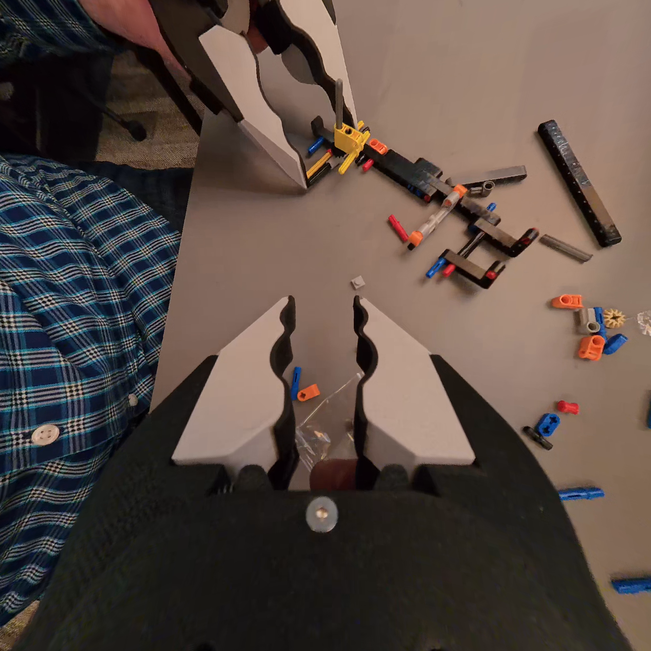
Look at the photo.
Tell me the distance between the surface at (x=202, y=481) and the surface at (x=186, y=23). In centimeters, please. Roughly 22.0 centimeters.
Estimate how far from the lens the surface at (x=106, y=512) is. In centimeters, please. Roughly 5.3 centimeters.
i need the depth for the surface at (x=277, y=99)
In centimeters, please. Maybe 25.4 centimeters.
Tell me if the surface at (x=203, y=403) is beyond 10 centimeters from the camera. Yes or no? No.
Of the two, the surface at (x=202, y=481) and the surface at (x=623, y=540), which is closest to the camera? The surface at (x=202, y=481) is closer to the camera.
What is the Euclidean distance between the surface at (x=203, y=403) and the surface at (x=277, y=99) in centimeters? Looks like 29.3 centimeters.
Judging from the image, how far is the surface at (x=106, y=512) from the surface at (x=623, y=540) in centimeters? The distance is about 25.3 centimeters.
The surface at (x=554, y=421) — depth in centimeters? 17.1 centimeters, roughly.
